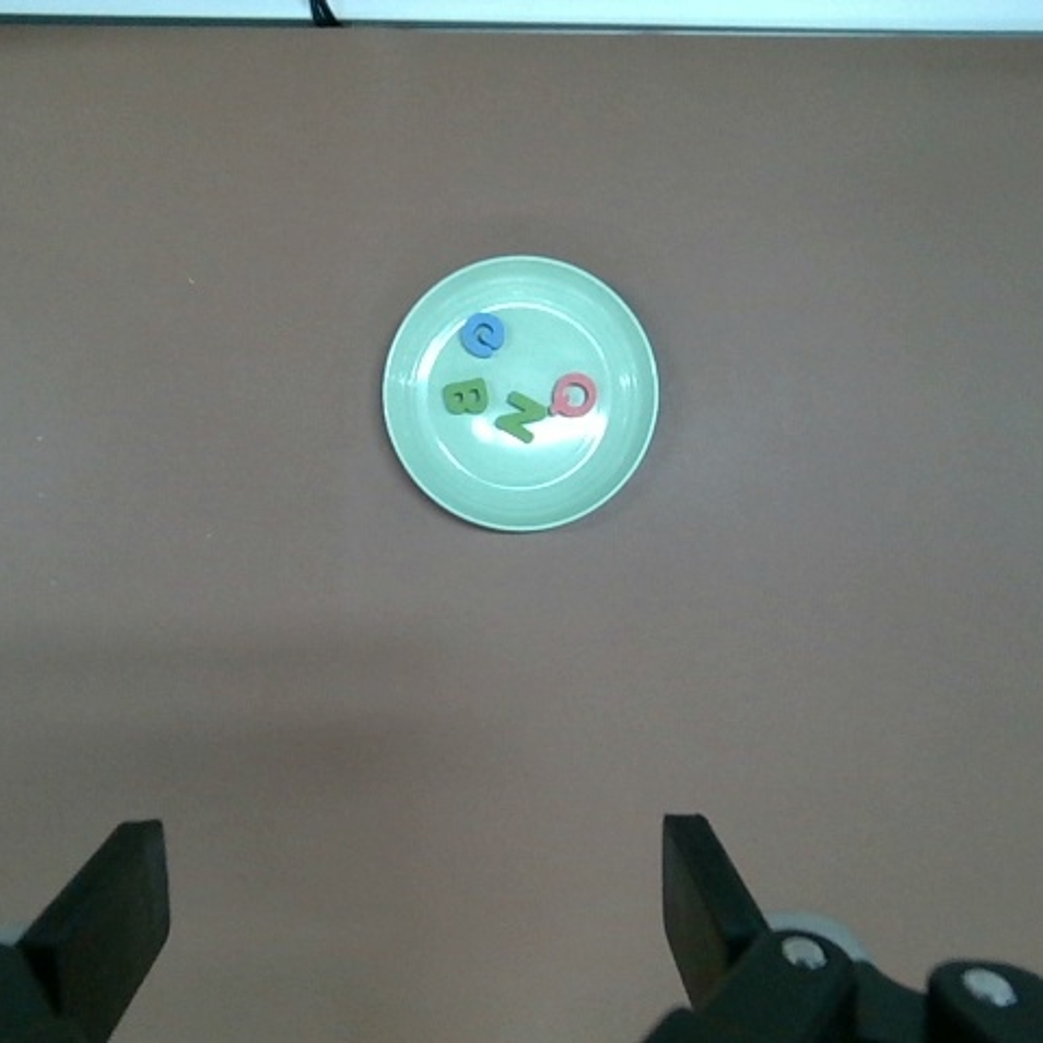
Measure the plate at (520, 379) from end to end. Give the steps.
Real size ≈ 19.9 cm
Edges: (520, 257), (520, 531)
Size in the image = 531 - 257 = 274 px
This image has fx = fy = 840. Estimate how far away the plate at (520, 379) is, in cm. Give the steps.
Distance = focal length * real size / size in the image = 840 * 19.9 / 274 = 61.0 cm
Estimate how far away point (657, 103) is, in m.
0.628
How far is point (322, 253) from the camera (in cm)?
62.8
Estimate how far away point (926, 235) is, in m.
0.627
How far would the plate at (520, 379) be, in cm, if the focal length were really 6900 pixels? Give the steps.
Distance = focal length * real size / size in the image = 6900 * 19.9 / 274 = 501.1 cm
